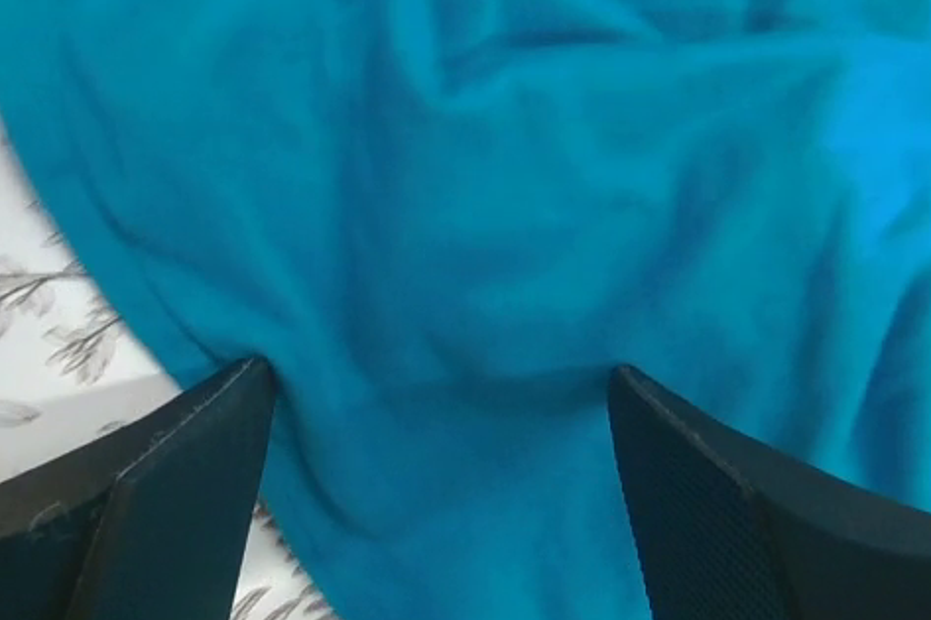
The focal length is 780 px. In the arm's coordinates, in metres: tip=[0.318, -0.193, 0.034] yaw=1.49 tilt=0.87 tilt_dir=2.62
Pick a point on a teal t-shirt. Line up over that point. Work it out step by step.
Teal t-shirt: at (449, 111)
Spot straight below the gripper: (422, 374)
Error right in the picture: about 0.001 m
Error up in the picture: about 0.050 m
Picture right, in the arm's axes = (cos(yaw), sin(yaw)) = (cos(1.49), sin(1.49)) = (0.081, 0.997)
Picture up, in the arm's axes = (-sin(yaw), cos(yaw)) = (-0.997, 0.081)
Move = error right * picture right + error up * picture up = 0.001 * (0.081, 0.997) + 0.050 * (-0.997, 0.081) = (-0.050, 0.005) m
Target = tip + move = (0.318, -0.193) + (-0.050, 0.005) = (0.268, -0.188) m
Distance to move = sqrt((-0.050)^2 + 0.005^2) = 0.050 m
Lined up before the move (within 0.02 m)? 0.050 >= 0.02, so no
